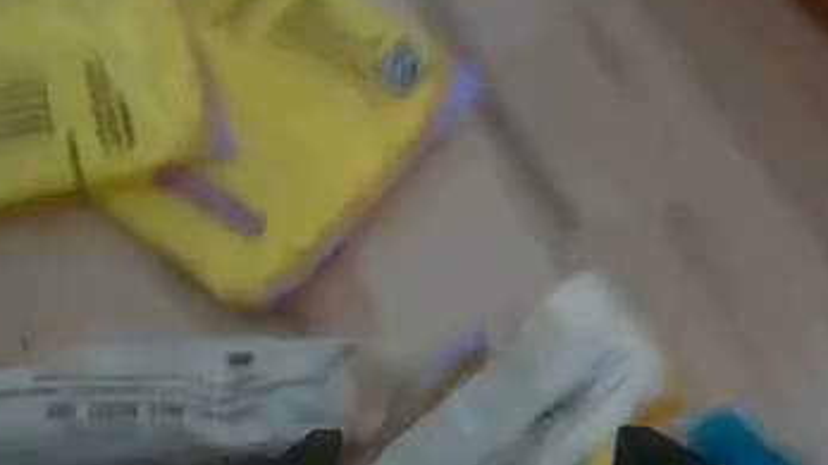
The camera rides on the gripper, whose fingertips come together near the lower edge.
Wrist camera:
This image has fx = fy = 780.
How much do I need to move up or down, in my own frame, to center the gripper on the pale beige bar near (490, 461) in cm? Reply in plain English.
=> Aligning the fingers with the pale beige bar near (490, 461), as seen in the wrist camera, takes a vertical move of 0.6 cm down.
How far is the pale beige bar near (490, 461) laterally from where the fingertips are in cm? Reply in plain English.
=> For the fingers to line up with the pale beige bar near (490, 461), the hand should shift 0.5 cm to the right.
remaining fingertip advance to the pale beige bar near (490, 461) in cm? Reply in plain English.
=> Along the tool axis, the pale beige bar near (490, 461) sits beyond the tool tip by 1.0 cm.
